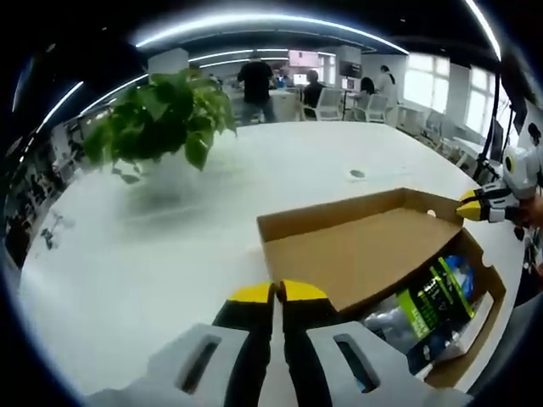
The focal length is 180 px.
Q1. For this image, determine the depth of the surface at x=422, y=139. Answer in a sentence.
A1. It's 313.8 cm away.

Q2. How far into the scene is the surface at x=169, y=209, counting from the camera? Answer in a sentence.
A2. It's about 36.2 cm away.

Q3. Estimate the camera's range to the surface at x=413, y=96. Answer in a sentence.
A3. That's 316.0 cm.

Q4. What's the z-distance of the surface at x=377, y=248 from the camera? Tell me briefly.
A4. 18.5 cm.

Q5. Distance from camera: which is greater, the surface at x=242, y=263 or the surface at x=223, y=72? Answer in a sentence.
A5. The surface at x=223, y=72 is further.

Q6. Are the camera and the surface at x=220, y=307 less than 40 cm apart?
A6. yes

